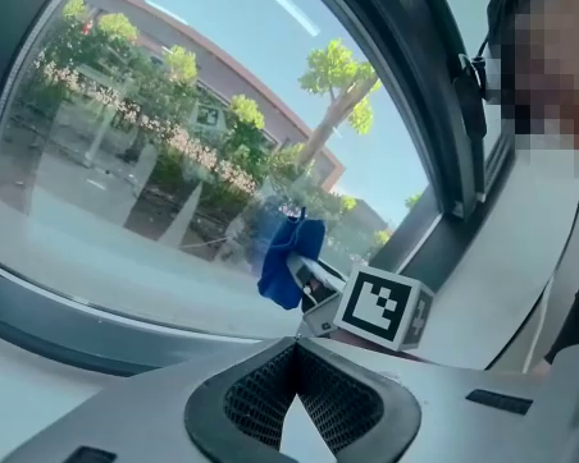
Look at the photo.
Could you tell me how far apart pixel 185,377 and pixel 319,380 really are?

6.0 cm.

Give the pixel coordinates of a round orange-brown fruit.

No round orange-brown fruit in this image.

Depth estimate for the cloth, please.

28.0 cm.

